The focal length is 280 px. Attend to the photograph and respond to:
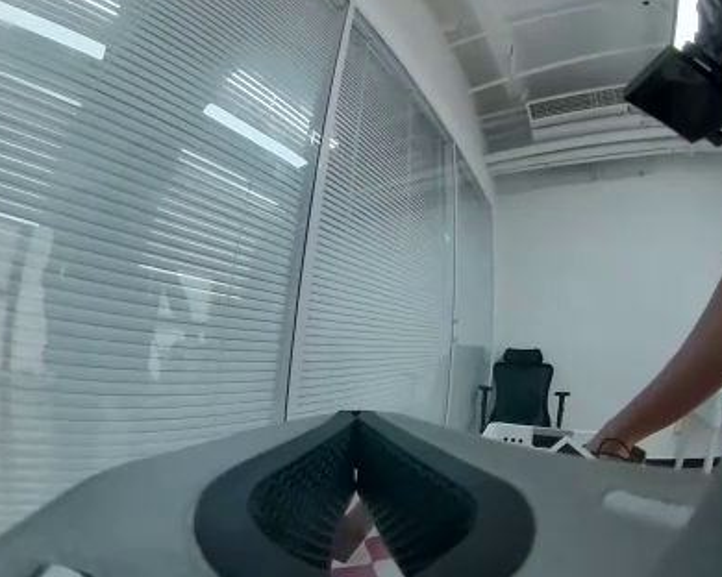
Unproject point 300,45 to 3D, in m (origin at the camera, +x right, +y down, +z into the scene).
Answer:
(-0.185, -0.747, 0.679)

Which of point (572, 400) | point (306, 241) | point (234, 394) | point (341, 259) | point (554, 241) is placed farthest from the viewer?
point (554, 241)

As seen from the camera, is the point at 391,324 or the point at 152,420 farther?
the point at 391,324

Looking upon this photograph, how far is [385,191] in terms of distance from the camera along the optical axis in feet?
3.36

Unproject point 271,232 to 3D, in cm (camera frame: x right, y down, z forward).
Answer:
(-21.1, -13.2, 63.1)

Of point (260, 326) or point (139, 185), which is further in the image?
point (260, 326)

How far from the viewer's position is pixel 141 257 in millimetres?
411

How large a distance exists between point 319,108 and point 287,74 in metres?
0.14

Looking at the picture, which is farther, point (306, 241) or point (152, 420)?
point (306, 241)

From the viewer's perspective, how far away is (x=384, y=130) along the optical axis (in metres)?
1.04

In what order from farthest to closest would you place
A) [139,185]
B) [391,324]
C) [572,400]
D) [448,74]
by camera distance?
[572,400]
[448,74]
[391,324]
[139,185]

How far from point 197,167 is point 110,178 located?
0.557 feet

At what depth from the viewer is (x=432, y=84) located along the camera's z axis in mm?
1441

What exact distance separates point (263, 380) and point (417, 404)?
79.7 centimetres

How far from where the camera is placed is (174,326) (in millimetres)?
458

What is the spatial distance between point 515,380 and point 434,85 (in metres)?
2.32

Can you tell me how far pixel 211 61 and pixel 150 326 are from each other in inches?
23.00

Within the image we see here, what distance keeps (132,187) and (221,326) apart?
0.31m

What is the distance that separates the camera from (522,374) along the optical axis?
213.8cm

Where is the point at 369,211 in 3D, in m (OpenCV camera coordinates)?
(0.029, -0.265, 0.936)

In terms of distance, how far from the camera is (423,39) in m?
1.40

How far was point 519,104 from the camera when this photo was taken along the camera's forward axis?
2241mm

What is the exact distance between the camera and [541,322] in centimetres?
225.8
